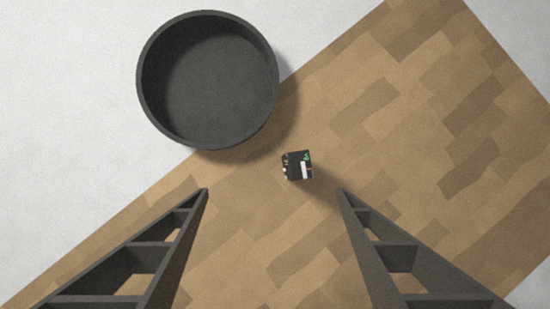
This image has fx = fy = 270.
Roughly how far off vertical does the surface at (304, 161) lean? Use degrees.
90 degrees

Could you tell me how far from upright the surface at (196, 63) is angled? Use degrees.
90 degrees

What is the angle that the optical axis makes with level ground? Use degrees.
86 degrees

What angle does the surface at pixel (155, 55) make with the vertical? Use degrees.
2 degrees

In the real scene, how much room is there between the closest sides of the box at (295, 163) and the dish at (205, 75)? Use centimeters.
2.8 centimeters

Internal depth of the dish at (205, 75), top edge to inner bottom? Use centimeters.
2.2 centimeters

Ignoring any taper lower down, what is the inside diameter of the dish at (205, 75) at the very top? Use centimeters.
10.4 centimeters

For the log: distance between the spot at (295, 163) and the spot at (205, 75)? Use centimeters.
11.7 centimeters

